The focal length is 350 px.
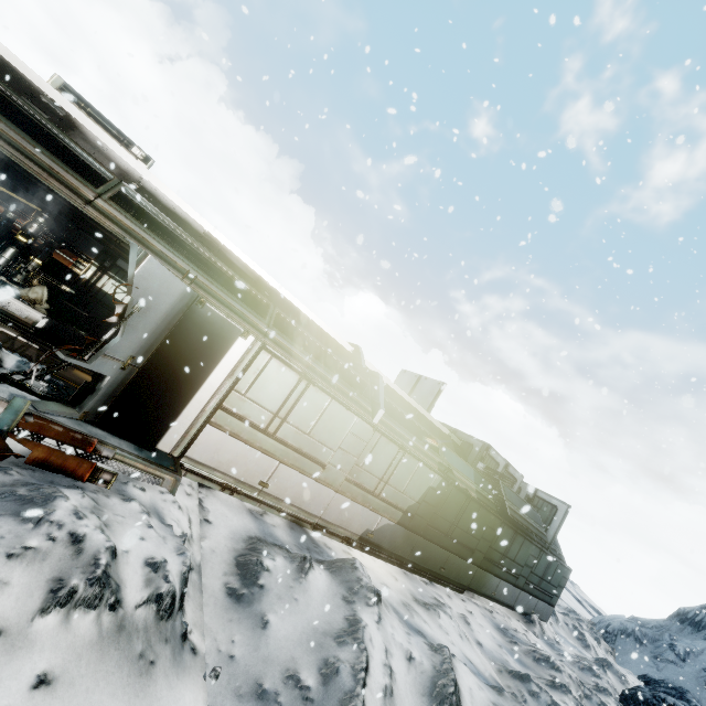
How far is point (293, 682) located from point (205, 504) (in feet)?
10.4

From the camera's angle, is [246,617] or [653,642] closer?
[246,617]

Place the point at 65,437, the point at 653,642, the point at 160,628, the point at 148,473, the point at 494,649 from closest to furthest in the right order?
the point at 160,628
the point at 65,437
the point at 148,473
the point at 494,649
the point at 653,642

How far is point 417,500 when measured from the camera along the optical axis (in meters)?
10.1

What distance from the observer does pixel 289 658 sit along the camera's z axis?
4.46 meters

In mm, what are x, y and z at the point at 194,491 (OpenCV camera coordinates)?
(-2922, 2555, 6516)

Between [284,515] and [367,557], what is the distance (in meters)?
2.92

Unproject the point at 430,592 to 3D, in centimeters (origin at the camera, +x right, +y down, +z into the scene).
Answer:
(220, 678, 997)

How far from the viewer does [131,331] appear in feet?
18.2

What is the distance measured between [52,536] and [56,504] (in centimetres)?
36

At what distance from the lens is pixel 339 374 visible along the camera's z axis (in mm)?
14398

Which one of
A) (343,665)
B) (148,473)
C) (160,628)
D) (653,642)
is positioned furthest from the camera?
(653,642)

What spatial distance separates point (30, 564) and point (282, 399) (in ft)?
15.5

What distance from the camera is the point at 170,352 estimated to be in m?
6.34

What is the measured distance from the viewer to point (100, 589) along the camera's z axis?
3145 mm

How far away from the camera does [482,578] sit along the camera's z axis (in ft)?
40.9

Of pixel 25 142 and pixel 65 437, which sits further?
pixel 25 142

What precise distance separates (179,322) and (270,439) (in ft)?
9.73

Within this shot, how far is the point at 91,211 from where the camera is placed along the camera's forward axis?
5.60 m

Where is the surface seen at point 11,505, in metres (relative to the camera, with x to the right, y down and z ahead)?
(-3.20, 1.43, 3.31)

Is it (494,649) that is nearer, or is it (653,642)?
(494,649)

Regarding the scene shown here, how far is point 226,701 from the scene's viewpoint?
148 inches

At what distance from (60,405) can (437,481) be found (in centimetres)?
906
